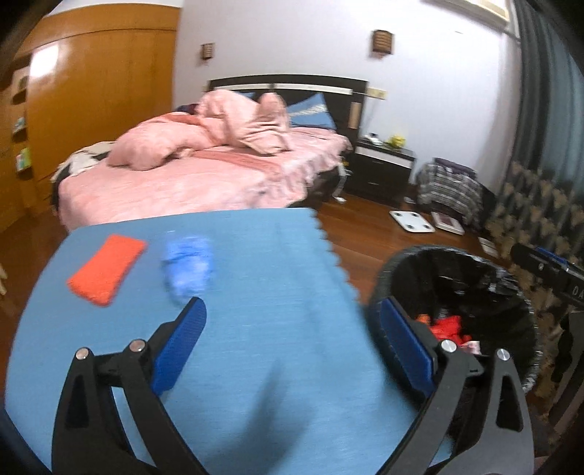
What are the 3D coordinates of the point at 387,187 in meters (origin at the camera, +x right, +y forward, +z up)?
(0.761, 1.673, 0.422)

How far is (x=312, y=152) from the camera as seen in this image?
1263 millimetres

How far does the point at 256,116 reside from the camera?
101.4cm

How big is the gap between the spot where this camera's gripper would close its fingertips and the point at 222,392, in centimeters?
13.5

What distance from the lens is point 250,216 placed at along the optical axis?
0.438 metres

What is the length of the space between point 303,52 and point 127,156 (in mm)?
1930

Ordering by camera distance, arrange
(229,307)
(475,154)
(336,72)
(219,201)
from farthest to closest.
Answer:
(336,72)
(475,154)
(219,201)
(229,307)

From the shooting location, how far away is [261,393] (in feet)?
0.576

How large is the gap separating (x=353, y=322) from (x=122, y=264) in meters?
0.341

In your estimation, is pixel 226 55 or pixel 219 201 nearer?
pixel 219 201

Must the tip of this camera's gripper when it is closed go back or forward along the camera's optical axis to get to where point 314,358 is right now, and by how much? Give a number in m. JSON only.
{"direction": "forward", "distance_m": 0.081}

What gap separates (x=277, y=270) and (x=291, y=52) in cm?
239.2

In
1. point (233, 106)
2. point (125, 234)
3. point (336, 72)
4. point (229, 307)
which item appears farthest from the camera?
point (336, 72)

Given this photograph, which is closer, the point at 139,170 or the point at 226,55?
the point at 139,170

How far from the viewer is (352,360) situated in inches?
8.30

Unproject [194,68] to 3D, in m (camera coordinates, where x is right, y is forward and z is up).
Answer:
(-1.367, 2.199, 2.381)

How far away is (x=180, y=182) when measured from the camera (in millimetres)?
692

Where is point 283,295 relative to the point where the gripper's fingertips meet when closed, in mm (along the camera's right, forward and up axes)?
(-13, 153, -36)

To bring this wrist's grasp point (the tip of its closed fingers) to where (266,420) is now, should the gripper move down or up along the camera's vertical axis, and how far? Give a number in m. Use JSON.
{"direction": "down", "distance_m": 0.127}

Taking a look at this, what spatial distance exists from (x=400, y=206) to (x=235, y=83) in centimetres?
223.0

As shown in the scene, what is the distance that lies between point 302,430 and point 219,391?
86 mm

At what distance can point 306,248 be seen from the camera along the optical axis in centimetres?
37.1

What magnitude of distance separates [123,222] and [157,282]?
0.233 m

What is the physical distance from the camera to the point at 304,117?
68.14 inches

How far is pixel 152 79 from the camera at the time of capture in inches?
81.98

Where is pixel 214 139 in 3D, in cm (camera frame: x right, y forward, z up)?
(-43.7, 110.4, 56.1)

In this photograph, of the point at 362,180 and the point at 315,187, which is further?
the point at 362,180
